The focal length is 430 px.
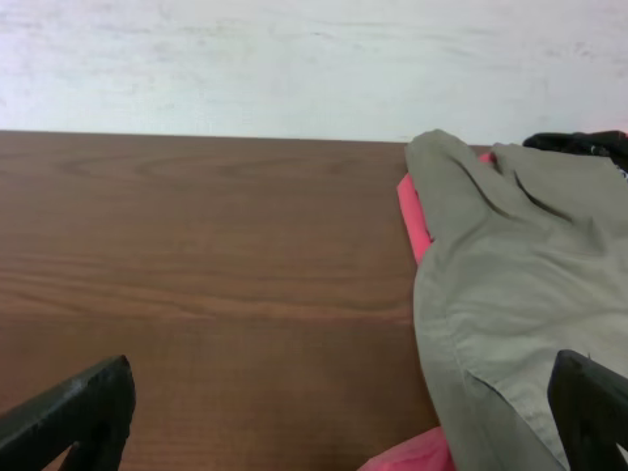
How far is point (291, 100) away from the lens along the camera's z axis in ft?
1.82

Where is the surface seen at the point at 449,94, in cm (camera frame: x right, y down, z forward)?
(17.7, -18.4, 54.3)

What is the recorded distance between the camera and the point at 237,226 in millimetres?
422

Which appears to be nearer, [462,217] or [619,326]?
[619,326]

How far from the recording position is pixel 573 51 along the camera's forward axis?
51.0 centimetres

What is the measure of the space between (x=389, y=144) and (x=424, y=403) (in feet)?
1.27

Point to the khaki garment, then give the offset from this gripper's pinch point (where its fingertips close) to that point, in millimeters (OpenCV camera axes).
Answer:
[577, 288], offset (200, 7, 223)

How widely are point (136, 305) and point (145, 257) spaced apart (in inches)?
2.37

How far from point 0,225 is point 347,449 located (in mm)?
391

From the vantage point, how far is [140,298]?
0.34 m

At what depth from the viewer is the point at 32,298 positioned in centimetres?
34.3

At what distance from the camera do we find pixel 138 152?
55.3 centimetres

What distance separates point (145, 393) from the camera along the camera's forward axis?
27.5 cm

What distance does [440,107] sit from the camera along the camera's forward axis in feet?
1.82

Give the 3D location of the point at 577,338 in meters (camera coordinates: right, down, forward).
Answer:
(0.182, 0.071, 0.281)

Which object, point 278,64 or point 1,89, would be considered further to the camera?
point 1,89

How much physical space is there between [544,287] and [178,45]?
48.4 centimetres

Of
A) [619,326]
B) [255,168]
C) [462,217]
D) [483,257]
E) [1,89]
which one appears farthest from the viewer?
[1,89]
